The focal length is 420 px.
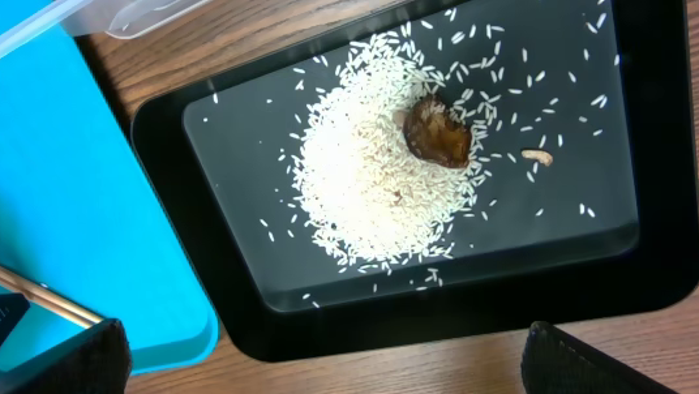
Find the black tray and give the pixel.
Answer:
[665,151]

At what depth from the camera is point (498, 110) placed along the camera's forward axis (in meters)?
0.238

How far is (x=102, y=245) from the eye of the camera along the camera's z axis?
1.039 feet

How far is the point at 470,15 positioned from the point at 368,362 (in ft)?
0.819

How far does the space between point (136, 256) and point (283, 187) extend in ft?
0.454

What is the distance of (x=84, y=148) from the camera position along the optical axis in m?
0.285

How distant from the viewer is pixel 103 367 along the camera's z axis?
3.26 inches

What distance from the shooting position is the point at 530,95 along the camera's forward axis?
0.233 metres

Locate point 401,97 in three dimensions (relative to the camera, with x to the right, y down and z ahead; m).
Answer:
(0.029, -0.056, 0.241)

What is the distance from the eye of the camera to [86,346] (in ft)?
0.254

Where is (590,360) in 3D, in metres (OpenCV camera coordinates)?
(0.042, 0.028, 0.076)

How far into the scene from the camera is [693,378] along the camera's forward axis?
290mm

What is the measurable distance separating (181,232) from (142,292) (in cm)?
10.4

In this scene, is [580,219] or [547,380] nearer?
[547,380]

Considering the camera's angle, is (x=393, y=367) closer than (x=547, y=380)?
No

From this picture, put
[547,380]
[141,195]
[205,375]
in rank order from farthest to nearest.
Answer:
[205,375], [141,195], [547,380]

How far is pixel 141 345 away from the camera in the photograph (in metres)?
0.354

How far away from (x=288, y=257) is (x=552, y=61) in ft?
0.656
